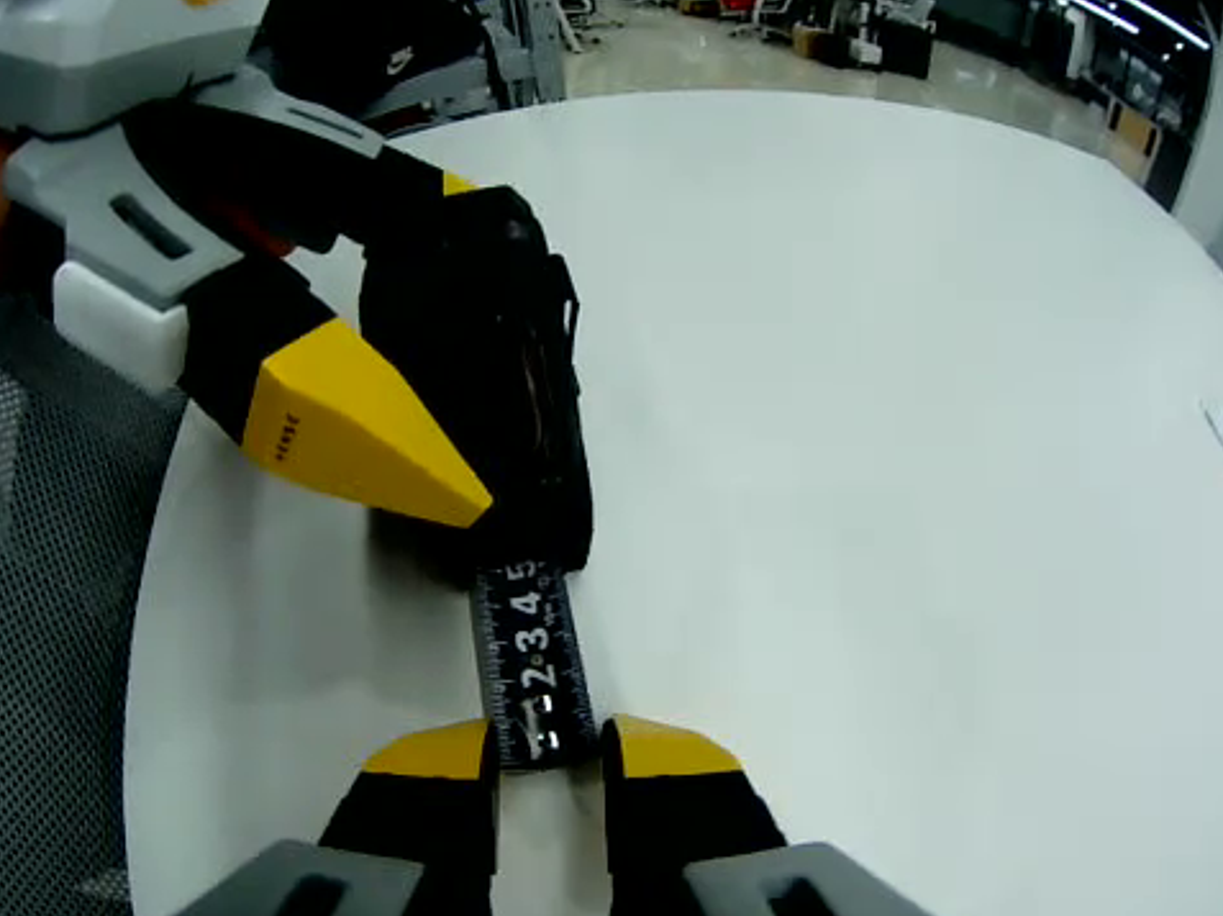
how wide would u say the blade at (529,640) is
Use mm.
24 mm
Looking at this photo, what's the depth of the blade at (529,640) (mm)?
127 mm
